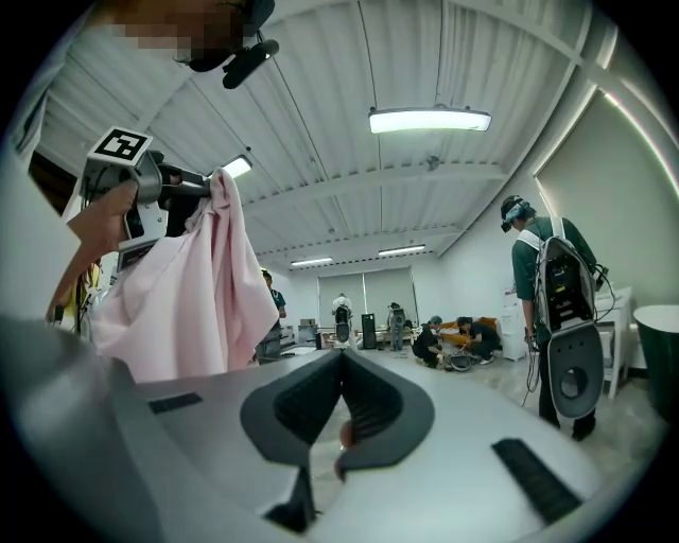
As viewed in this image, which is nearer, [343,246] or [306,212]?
[306,212]

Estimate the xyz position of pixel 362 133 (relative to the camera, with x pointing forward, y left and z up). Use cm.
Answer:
(140.3, -20.4, 150.6)

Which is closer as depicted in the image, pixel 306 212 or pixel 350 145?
pixel 350 145

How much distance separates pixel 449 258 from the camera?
4.33 metres

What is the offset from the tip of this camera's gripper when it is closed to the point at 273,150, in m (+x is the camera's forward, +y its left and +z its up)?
(1.390, 0.806, 1.466)

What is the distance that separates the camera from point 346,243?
3.96m

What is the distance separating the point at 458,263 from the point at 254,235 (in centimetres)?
527.7

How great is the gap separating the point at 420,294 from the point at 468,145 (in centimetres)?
433.4

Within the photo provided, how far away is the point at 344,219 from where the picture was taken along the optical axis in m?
3.08

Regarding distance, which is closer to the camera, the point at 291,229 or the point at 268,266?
the point at 291,229

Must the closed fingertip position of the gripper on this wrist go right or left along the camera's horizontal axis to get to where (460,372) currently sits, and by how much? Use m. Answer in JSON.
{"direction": "right", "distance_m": 1.814}

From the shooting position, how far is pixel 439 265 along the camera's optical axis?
4.82m

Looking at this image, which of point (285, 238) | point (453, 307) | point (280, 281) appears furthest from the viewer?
point (280, 281)

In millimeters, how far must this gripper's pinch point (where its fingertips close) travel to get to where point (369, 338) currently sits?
4991

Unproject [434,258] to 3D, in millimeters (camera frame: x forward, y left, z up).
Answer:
(4904, -3037, 455)

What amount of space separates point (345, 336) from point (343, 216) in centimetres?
266.0

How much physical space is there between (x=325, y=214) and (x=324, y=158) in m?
1.23

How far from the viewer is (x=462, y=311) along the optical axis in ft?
12.40

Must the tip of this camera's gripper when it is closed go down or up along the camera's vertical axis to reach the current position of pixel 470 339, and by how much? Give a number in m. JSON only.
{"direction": "down", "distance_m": 1.150}

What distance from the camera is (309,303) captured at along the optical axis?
5640mm

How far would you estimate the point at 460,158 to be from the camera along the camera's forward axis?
1.62 m

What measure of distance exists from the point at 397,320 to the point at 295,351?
10.443 feet

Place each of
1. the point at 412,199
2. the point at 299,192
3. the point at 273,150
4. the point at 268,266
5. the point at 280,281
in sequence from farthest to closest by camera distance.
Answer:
the point at 280,281 → the point at 268,266 → the point at 412,199 → the point at 299,192 → the point at 273,150

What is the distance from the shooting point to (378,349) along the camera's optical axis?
4382mm

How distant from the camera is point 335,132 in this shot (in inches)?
54.35

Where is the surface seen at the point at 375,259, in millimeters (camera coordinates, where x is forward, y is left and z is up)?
(5412, -1087, 432)

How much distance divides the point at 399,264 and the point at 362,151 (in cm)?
416.0
